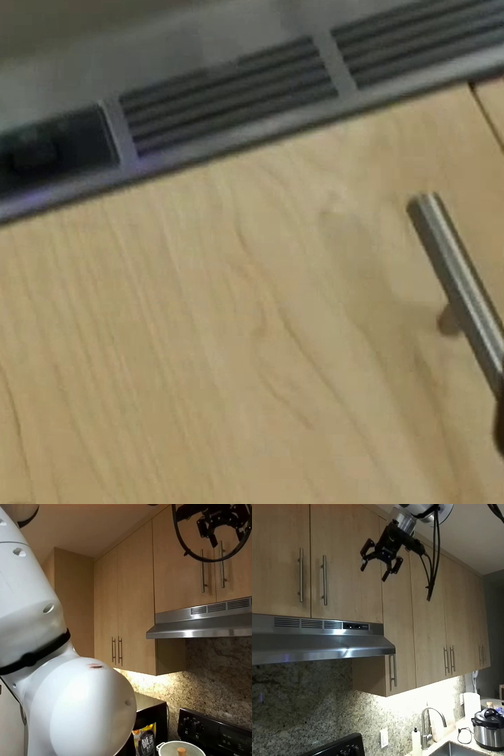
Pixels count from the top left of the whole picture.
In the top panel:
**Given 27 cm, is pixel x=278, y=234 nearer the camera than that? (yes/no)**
No.

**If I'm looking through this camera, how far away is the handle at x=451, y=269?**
Approx. 36.8 cm.

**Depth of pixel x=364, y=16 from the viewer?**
Approx. 43.7 cm.

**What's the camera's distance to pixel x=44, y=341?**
Approx. 36.7 cm.

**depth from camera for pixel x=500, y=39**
Approx. 43.3 cm.

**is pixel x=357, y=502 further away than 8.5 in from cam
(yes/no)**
Yes.

